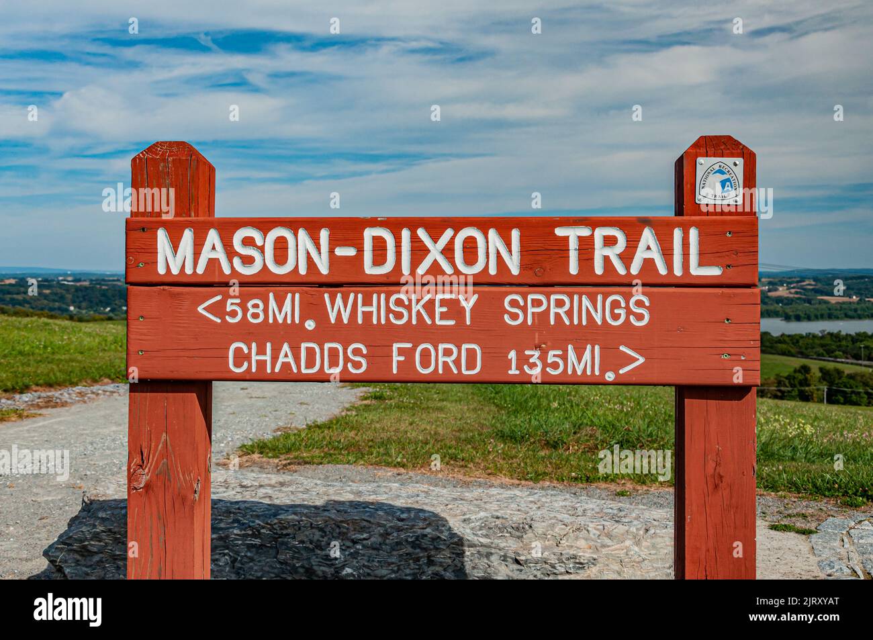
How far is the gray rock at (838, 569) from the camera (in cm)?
498.4
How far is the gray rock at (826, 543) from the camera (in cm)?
553.9
